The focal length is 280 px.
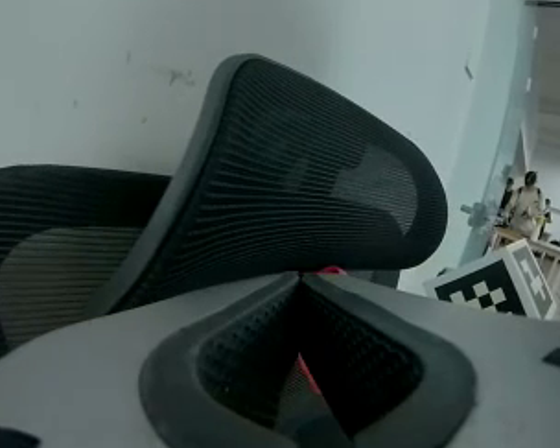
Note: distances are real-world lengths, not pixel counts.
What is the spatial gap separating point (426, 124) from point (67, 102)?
65.6 cm

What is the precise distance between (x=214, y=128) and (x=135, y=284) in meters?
0.066

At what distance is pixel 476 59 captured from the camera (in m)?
0.645

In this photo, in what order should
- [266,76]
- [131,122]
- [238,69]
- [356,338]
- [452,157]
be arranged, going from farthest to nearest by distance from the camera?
[452,157], [131,122], [266,76], [238,69], [356,338]

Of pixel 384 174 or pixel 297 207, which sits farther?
pixel 384 174

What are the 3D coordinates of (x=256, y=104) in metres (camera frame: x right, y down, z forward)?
(-0.013, -0.062, 0.135)

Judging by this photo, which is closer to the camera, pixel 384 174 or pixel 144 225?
pixel 144 225

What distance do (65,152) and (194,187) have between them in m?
0.185

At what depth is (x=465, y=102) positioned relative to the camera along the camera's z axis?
68.1 cm

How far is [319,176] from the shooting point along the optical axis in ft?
0.707

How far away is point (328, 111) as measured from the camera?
0.208m

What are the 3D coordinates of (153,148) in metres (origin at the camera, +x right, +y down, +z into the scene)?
(-0.120, -0.066, 0.244)

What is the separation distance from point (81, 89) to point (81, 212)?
107mm

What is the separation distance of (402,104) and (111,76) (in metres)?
0.486

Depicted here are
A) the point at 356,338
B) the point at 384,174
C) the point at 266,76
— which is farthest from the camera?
the point at 384,174

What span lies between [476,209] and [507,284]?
2.251ft

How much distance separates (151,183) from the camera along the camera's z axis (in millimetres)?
201

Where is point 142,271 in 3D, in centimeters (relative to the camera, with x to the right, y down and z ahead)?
(-4.9, 1.9, 9.8)

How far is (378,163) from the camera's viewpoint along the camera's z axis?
26.6cm

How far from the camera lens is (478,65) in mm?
668

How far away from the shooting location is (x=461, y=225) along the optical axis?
82.7 centimetres

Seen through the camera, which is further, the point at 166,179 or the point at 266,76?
the point at 166,179

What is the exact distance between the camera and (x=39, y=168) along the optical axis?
0.451ft
